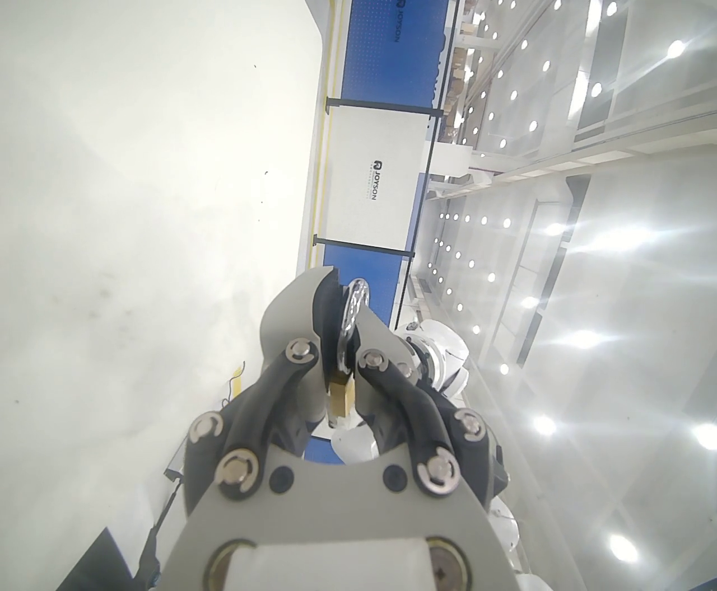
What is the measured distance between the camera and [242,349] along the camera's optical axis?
46.1 centimetres

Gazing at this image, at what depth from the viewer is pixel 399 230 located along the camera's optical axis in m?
3.227

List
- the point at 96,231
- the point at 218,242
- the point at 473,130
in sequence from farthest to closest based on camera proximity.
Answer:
the point at 473,130, the point at 218,242, the point at 96,231

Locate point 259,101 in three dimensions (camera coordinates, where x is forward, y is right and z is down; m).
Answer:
(0.345, -0.118, -0.259)

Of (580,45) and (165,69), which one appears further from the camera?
(580,45)

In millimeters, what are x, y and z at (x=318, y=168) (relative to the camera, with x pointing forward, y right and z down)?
(3144, -347, -1511)

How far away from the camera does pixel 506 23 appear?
4722 mm

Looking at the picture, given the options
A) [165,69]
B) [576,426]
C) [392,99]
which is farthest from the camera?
[576,426]

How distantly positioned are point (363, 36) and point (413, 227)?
201.4cm

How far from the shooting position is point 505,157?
544.0 cm

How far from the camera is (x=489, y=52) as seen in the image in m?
5.385

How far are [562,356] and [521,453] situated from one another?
68.51 inches

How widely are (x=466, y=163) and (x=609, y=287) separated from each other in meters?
3.758

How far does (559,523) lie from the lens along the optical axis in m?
3.322

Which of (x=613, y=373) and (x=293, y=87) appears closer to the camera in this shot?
(x=293, y=87)

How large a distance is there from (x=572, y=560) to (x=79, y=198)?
5.408 metres

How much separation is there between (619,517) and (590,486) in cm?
43.7

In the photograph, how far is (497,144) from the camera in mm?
5798

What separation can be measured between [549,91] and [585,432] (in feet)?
18.065

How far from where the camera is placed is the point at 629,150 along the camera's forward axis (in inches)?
122.02

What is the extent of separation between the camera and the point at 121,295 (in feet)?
0.674

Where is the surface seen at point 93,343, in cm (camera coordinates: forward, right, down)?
(18.8, -18.8, 3.5)

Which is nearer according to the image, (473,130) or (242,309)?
(242,309)
